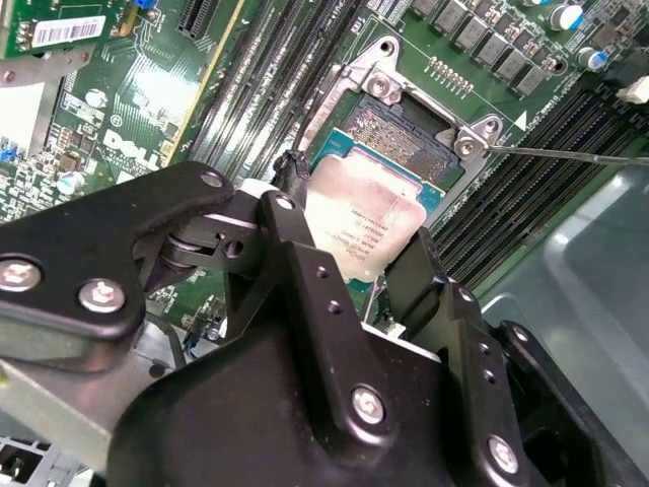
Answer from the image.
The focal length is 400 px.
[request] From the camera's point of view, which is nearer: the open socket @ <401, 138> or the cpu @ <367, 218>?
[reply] cpu
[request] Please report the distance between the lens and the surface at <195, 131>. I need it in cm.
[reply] 16.4
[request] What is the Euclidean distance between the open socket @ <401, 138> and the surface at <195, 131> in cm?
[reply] 8.7
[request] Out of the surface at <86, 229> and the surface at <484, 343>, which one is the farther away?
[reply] surface at <484, 343>
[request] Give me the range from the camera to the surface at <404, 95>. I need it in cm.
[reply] 16.7
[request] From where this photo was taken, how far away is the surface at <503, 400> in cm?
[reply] 7.9
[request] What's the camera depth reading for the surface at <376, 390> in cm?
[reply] 6.4
